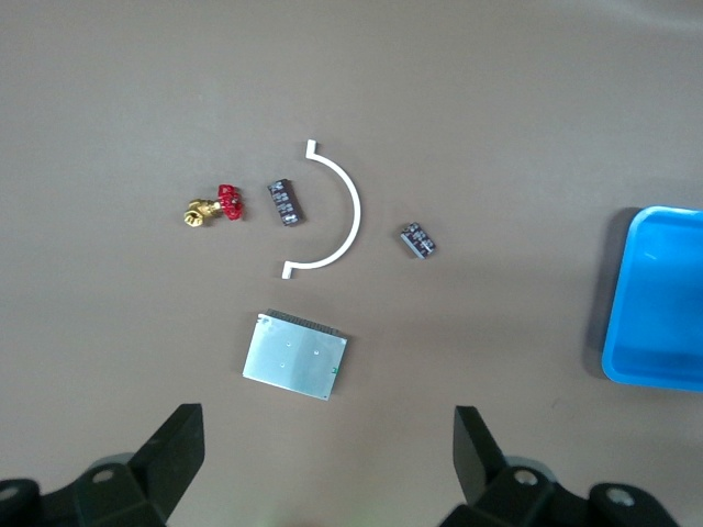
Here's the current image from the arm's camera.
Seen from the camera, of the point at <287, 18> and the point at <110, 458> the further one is the point at <110, 458>.
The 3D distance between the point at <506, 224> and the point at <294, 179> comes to 31.5 cm.
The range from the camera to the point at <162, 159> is 60.5 cm.
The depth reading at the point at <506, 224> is 62.3 cm.
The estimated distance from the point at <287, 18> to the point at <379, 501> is 74.0 cm.
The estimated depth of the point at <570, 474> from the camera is 68.1 cm.
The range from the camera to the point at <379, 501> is 68.4 cm.
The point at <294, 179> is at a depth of 61.0 cm.
